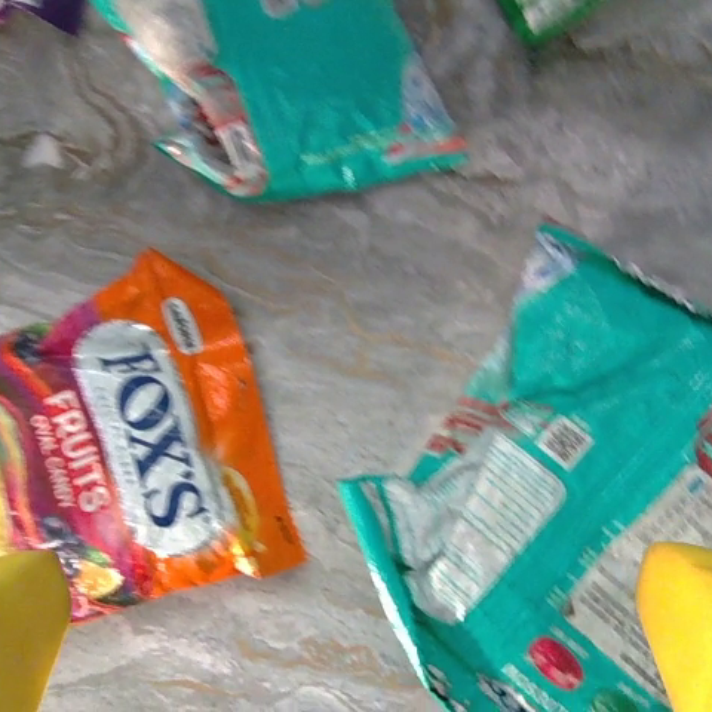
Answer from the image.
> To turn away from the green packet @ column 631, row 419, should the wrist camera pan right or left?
left
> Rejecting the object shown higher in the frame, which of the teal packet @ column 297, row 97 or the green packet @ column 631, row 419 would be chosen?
the green packet
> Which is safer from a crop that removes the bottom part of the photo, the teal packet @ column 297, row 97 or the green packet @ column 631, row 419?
the teal packet
